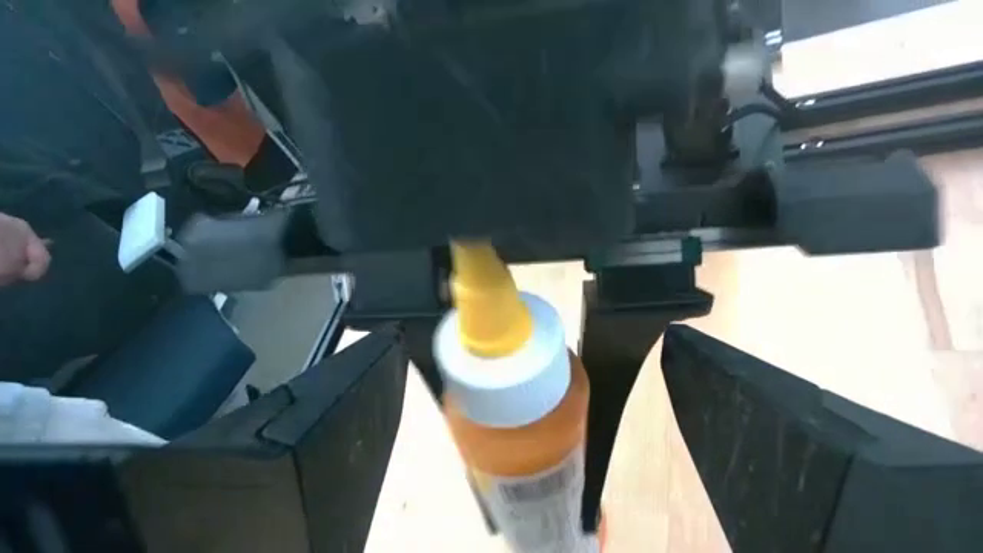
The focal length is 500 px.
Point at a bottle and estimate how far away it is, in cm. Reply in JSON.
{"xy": [516, 389], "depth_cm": 9.6}
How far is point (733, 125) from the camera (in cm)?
40.4
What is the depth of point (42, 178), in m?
1.096
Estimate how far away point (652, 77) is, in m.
0.063
